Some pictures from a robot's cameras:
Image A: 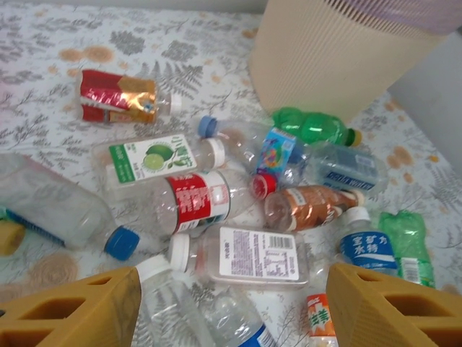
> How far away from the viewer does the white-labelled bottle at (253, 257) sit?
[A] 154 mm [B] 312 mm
B
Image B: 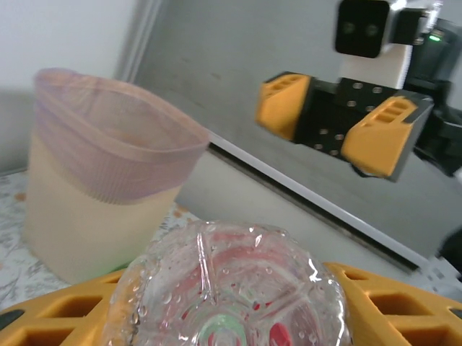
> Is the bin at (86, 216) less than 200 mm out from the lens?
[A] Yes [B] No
B
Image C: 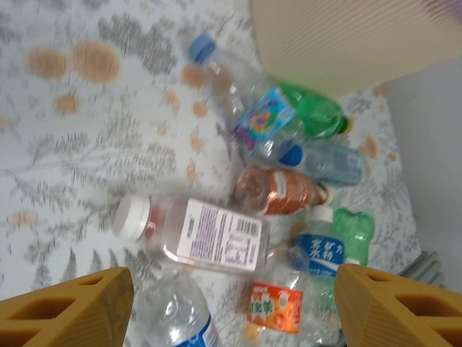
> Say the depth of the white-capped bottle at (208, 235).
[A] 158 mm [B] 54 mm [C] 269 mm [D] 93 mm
C
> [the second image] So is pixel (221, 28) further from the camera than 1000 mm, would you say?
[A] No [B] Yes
A
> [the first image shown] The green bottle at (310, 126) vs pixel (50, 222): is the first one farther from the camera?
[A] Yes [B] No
A
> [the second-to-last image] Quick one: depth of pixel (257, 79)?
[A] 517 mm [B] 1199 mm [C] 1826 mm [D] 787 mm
D
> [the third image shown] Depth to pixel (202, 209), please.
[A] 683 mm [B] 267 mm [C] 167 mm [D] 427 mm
B
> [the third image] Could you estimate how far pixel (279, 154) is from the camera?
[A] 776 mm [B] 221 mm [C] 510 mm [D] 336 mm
D
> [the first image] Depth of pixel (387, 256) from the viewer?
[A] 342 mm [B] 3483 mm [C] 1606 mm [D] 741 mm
A
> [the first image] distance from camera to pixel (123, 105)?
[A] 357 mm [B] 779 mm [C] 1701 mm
A
